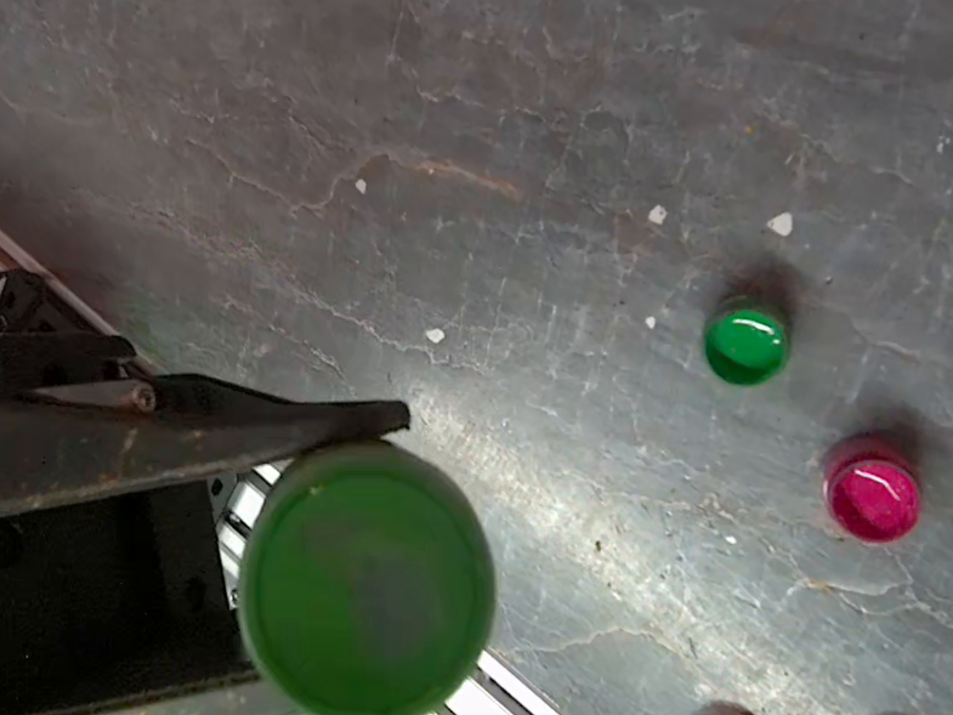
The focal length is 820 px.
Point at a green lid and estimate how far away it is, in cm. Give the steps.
Location: (366, 561)
Opposite edges: (252, 530), (483, 646)
Apparent size = sqrt((483 - 252)^2 + (646 - 530)^2) = 258 px
True size ≈ 3.2 cm
Distance = focal length * true size / apparent size = 820 * 3.2 / 258 = 10.2 cm
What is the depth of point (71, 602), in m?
0.164
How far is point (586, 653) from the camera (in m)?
0.395
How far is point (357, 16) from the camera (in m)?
0.401
